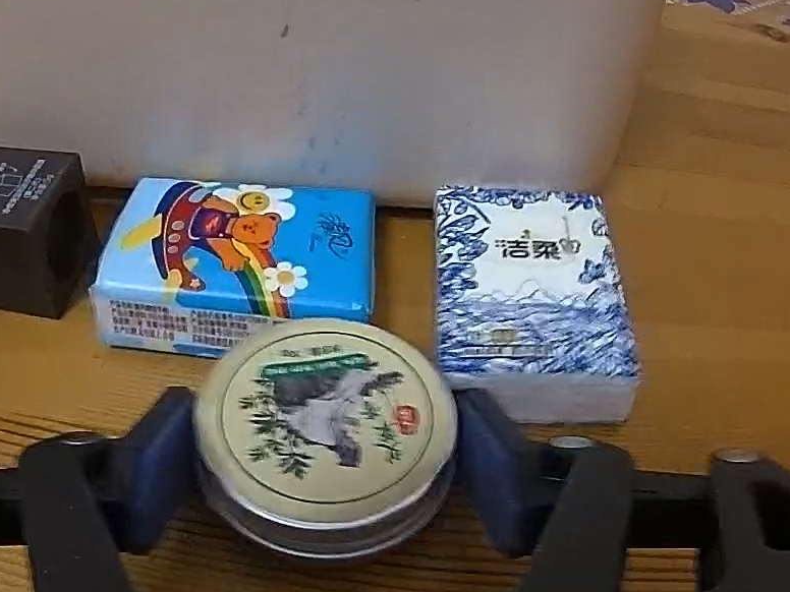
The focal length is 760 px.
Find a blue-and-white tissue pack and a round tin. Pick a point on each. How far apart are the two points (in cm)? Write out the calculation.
Blue-and-white tissue pack: pixel (530, 297), depth ≈ 17.0 cm
Round tin: pixel (322, 425), depth ≈ 12.8 cm
Gap in the image plane ≈ 5.0 cm
Depth gap = 17.0 − 12.8 = 4.2 cm
Total distance = √(gap in the image plane² + depth gap²) = √(5.0² + 4.2²) = 6.5 cm
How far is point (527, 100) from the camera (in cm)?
17.7
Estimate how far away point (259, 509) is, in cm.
11.6
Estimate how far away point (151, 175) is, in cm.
20.4
